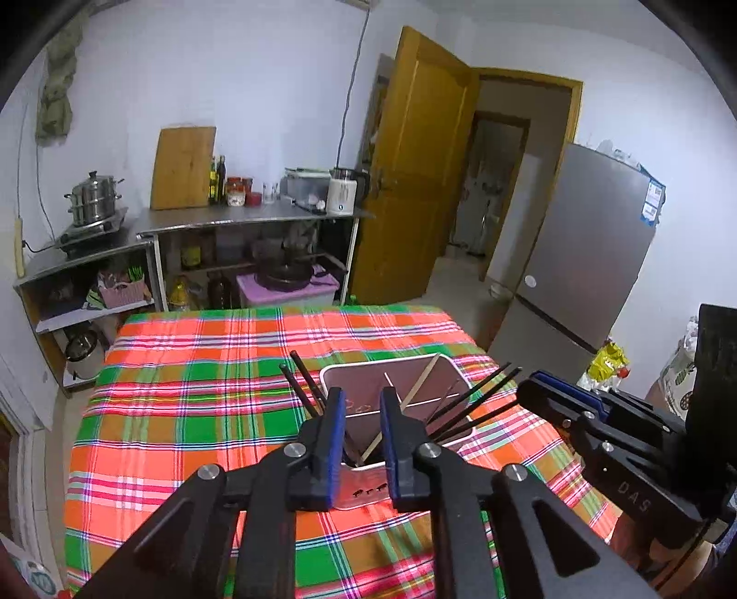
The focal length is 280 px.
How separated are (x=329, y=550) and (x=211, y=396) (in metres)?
0.257

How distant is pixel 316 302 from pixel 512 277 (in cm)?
230.3

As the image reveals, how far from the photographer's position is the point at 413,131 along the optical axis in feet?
4.645

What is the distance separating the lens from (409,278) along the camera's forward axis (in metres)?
2.166

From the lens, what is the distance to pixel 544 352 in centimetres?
110.3

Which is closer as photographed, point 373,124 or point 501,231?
point 373,124

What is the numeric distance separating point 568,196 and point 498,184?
3.031 meters

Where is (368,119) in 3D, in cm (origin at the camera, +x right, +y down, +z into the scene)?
(1.9, -137.0, 155.1)

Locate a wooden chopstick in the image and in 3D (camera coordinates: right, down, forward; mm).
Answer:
(420, 381), at (64, 69, 322)

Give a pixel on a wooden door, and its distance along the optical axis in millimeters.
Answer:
(415, 184), 1671 millimeters

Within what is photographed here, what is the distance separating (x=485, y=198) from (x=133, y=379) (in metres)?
4.325

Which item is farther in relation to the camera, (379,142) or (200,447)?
(379,142)

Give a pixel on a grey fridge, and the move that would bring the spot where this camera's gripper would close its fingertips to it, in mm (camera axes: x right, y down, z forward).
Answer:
(585, 249), offset (899, -333, 740)

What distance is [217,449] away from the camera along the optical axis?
11.34 inches

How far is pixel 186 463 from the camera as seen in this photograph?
25.9 cm

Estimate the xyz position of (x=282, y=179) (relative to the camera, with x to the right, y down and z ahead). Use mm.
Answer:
(-491, -847, 1475)

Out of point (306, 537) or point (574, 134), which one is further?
point (574, 134)

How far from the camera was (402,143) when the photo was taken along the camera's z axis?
1435mm

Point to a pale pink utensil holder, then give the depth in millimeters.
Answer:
(442, 364), 315 millimeters

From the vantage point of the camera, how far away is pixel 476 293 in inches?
108.64

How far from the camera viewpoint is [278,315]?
573mm
